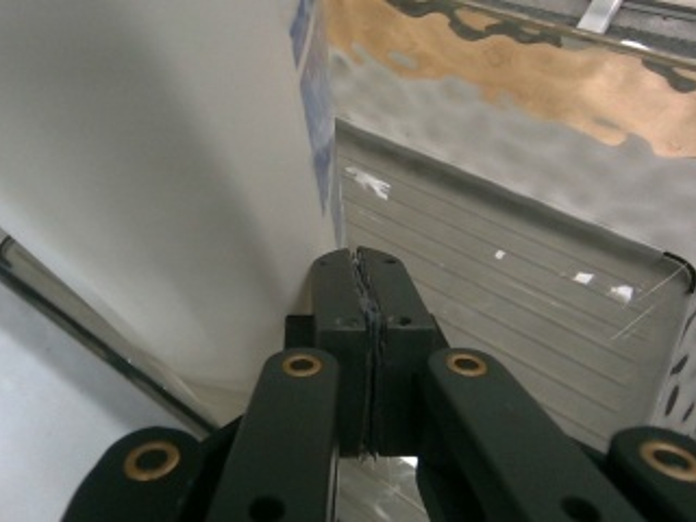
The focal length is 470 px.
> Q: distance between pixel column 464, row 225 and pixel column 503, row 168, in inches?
1 in
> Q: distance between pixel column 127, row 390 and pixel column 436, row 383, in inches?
6 in
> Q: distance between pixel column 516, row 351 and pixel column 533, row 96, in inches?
4 in
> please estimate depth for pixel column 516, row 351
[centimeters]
17 cm
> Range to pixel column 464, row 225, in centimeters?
20 cm
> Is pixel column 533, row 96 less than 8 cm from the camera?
no
